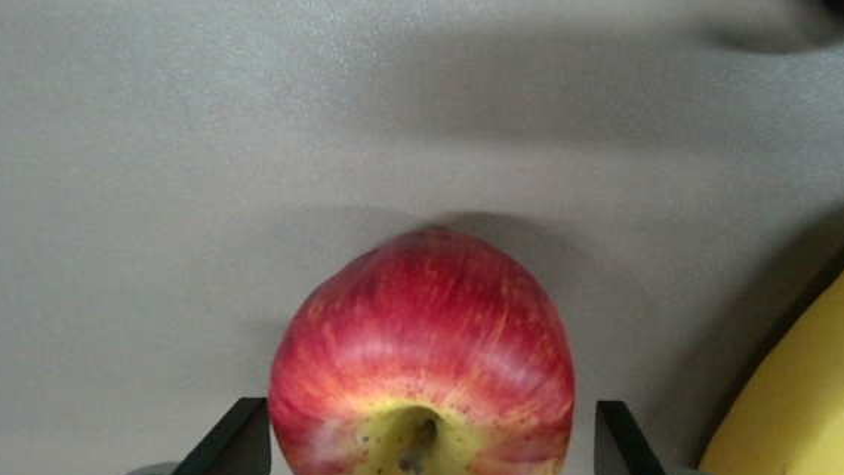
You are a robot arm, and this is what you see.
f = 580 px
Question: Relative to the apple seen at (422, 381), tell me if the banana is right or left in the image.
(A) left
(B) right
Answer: (B) right

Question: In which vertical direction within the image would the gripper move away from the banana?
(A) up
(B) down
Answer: (B) down

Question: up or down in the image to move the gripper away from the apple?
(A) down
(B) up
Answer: (A) down

